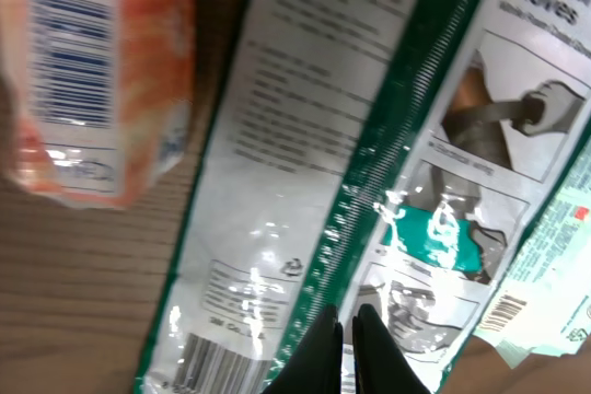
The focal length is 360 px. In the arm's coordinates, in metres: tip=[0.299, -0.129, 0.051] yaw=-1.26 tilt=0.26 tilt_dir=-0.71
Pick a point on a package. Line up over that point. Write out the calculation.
Package: at (96, 54)
Where the gripper would land: (313, 245)
Error right in the image ≈ -0.050 m
Error up in the image ≈ 0.066 m
Image right, in the arm's axes = (cos(yaw), sin(yaw)) = (cos(-1.26), sin(-1.26)) = (0.306, -0.952)
Image up, in the arm's axes = (-sin(yaw), cos(yaw)) = (0.952, 0.306)
Move = error right · image right + error up · image up = -0.050 · (0.306, -0.952) + 0.066 · (0.952, 0.306) = (0.048, 0.068) m
Target = tip + move = (0.299, -0.129) + (0.048, 0.068) = (0.347, -0.061) m
Length of the move = √(0.048² + 0.068²) = 0.083 m
Lined up to begin with (within 0.02 m)? 0.083 ≥ 0.02, so no
